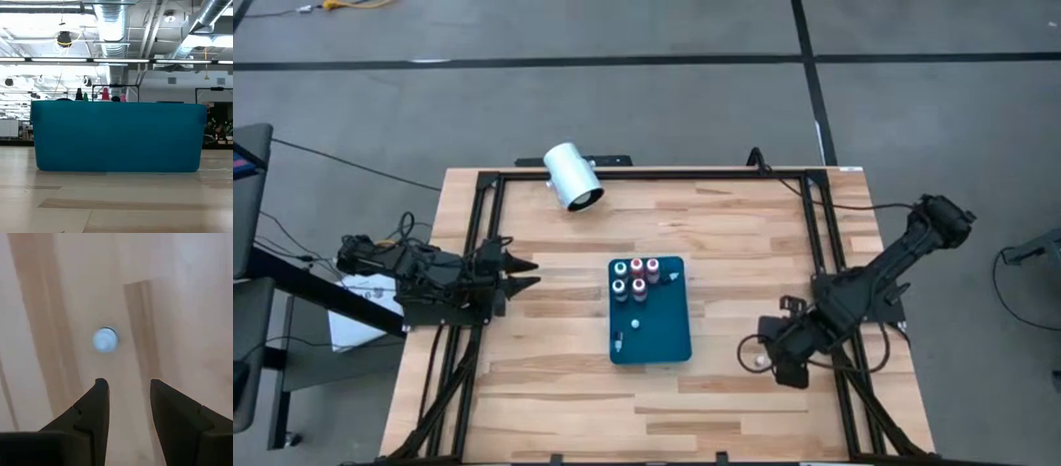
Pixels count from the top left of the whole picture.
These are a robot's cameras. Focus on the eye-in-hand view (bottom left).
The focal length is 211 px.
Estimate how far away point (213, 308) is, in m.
0.175
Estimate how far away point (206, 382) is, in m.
0.187
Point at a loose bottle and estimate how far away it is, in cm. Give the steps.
Position in the image: (105, 340)
Endpoints: (105, 326), (105, 352)
Size in pixels = 352 - 326 = 26 px
Actual size ≈ 2.0 cm
Depth = focal length * actual size / size in pixels = 211 * 2.0 / 26 = 16.2 cm
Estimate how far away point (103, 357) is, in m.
0.192
